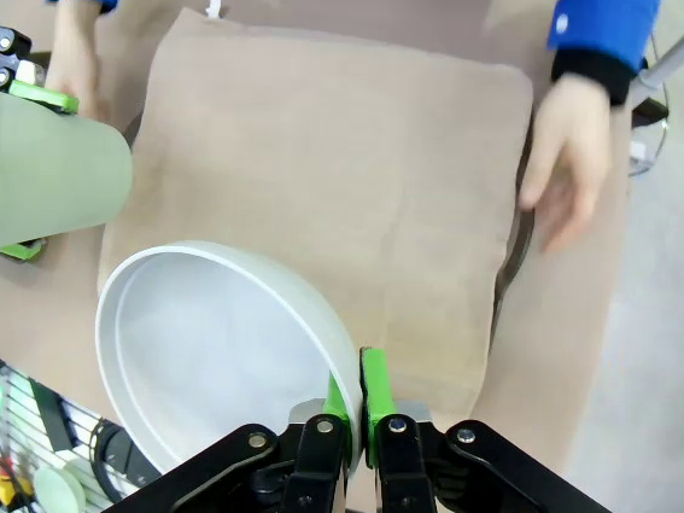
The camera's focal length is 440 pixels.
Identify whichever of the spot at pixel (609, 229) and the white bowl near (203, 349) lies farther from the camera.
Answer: spot at pixel (609, 229)
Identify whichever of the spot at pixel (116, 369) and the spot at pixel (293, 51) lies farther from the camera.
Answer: spot at pixel (293, 51)
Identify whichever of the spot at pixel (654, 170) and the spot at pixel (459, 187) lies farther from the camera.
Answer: spot at pixel (654, 170)
